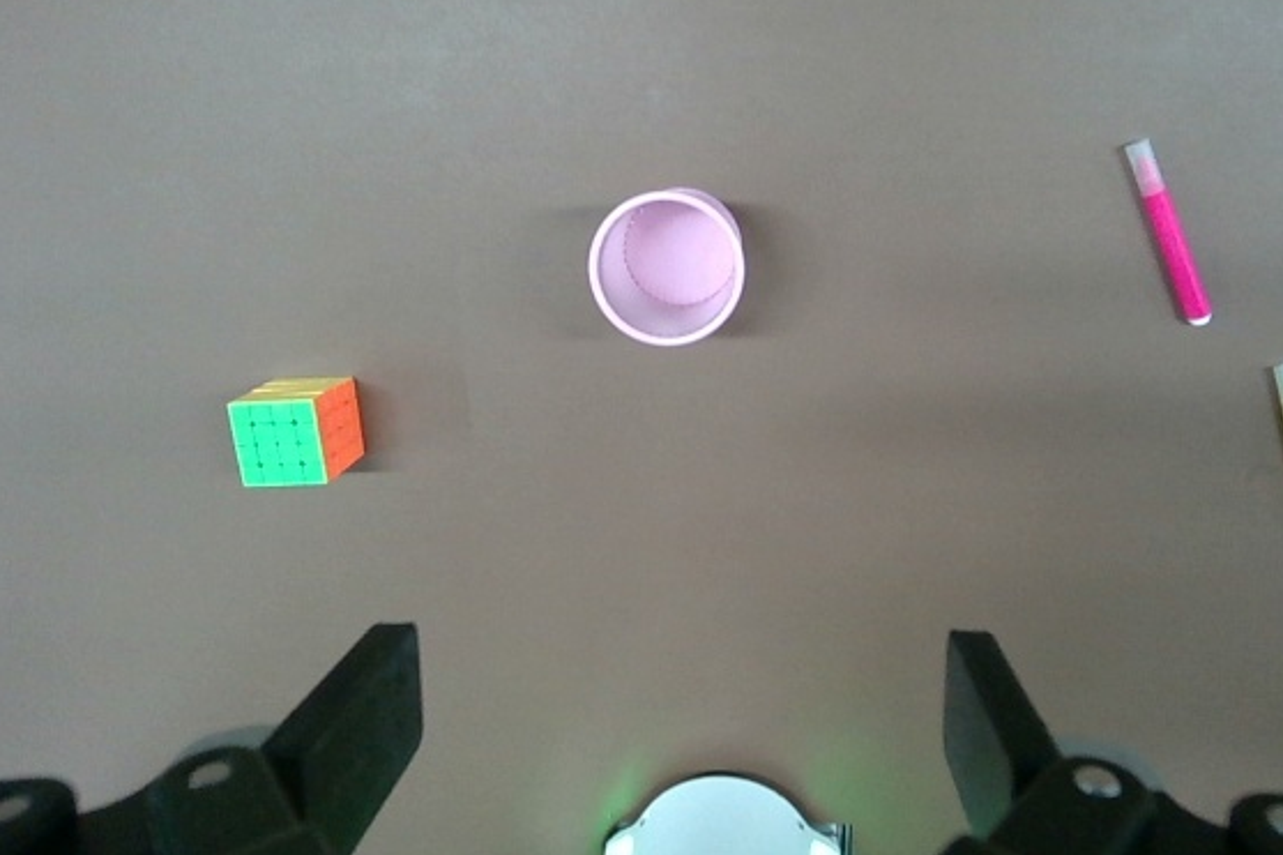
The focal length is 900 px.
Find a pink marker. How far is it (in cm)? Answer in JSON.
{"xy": [1185, 280], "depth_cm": 59.2}
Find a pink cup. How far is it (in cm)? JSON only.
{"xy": [669, 247], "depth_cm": 59.9}
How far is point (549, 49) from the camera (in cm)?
58.1
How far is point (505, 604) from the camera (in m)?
0.674
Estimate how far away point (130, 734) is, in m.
0.713
